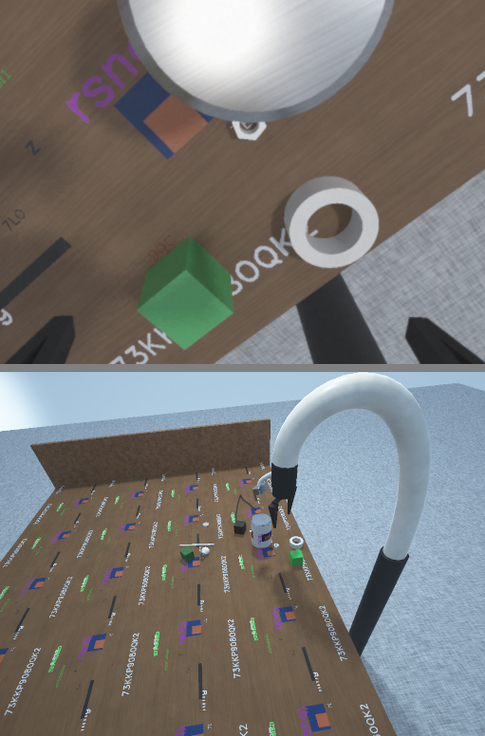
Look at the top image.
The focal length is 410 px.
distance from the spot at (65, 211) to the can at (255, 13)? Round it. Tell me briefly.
distance from the spot at (65, 211) to the can at (255, 13) is roughly 18 centimeters

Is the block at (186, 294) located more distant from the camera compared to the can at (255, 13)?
yes

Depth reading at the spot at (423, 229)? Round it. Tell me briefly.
The camera is separated from the spot at (423, 229) by 105 centimeters.

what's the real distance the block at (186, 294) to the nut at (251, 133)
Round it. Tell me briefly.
The nut at (251, 133) lies at a distance from the block at (186, 294) of about 9 centimeters.

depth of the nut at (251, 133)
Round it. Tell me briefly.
The nut at (251, 133) has a depth from the camera of 22 centimeters.

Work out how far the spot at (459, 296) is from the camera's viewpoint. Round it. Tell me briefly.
The distance between the lens and the spot at (459, 296) is 113 centimeters.

